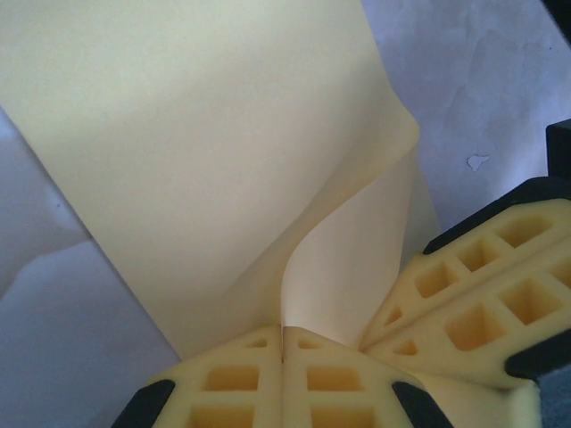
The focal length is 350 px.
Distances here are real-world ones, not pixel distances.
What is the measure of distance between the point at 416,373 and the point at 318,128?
2.62 inches

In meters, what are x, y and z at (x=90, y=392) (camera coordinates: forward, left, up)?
(0.072, 0.039, -0.037)

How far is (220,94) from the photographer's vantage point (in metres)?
0.09

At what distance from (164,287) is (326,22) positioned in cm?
8.5

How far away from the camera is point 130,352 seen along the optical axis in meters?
0.08

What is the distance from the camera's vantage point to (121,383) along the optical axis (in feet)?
0.25

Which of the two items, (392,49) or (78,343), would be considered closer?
(78,343)

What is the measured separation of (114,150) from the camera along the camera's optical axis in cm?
7.3

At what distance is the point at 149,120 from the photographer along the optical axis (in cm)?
7.6

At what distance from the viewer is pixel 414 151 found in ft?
0.40

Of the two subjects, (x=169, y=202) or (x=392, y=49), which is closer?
(x=169, y=202)

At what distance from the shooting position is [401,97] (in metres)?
0.12

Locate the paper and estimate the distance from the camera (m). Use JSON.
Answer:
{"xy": [205, 152], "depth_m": 0.083}

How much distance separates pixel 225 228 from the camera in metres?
0.09

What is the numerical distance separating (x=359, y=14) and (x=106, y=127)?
8.2 cm

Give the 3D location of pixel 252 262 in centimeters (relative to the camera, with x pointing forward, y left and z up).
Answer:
(9.0, 0.7, -1.2)

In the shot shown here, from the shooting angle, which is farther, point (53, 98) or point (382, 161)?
point (382, 161)
